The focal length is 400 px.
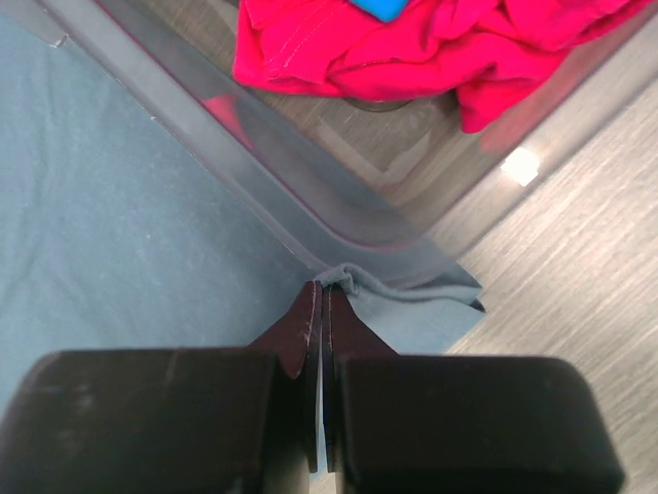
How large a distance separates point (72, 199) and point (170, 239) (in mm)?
73

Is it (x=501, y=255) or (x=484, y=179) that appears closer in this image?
(x=484, y=179)

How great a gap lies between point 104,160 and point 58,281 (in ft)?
0.300

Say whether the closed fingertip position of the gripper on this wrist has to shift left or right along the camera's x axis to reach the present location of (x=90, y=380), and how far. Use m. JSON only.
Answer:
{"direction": "left", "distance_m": 0.017}

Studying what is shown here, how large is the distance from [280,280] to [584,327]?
17.9 centimetres

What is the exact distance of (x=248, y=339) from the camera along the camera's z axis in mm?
258

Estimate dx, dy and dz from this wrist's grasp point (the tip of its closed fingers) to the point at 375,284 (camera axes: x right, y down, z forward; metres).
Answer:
(0.020, -0.003, 0.006)

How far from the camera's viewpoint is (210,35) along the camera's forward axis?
235 mm

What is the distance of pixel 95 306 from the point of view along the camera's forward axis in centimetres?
27.2

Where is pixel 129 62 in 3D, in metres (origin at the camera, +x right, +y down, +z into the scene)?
(-0.078, -0.072, 0.155)

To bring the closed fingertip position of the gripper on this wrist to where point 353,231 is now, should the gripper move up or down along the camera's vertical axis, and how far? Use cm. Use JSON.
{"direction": "up", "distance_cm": 2.7}

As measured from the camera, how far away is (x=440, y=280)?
0.736 ft

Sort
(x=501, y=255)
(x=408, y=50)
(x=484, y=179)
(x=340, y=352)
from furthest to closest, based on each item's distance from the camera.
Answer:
(x=501, y=255), (x=408, y=50), (x=484, y=179), (x=340, y=352)

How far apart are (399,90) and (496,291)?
0.125 metres

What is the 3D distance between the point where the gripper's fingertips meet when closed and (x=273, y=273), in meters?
0.105

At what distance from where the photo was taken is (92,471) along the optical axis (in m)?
0.029

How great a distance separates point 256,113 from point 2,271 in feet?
0.702

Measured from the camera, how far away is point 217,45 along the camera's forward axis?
0.235 metres

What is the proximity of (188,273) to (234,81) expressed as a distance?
0.121 m

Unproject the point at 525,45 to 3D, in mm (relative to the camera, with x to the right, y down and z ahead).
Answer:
(79, -81, 162)

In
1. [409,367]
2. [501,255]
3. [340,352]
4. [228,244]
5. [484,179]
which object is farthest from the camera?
[228,244]

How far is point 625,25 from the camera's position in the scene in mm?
140

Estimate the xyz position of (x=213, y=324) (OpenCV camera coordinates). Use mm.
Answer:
(-76, 51, 261)

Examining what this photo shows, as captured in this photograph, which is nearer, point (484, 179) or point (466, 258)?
point (484, 179)

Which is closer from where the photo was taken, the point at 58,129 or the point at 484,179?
the point at 484,179

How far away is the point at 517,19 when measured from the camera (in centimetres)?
16.0

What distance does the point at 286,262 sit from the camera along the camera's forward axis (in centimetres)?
24.7
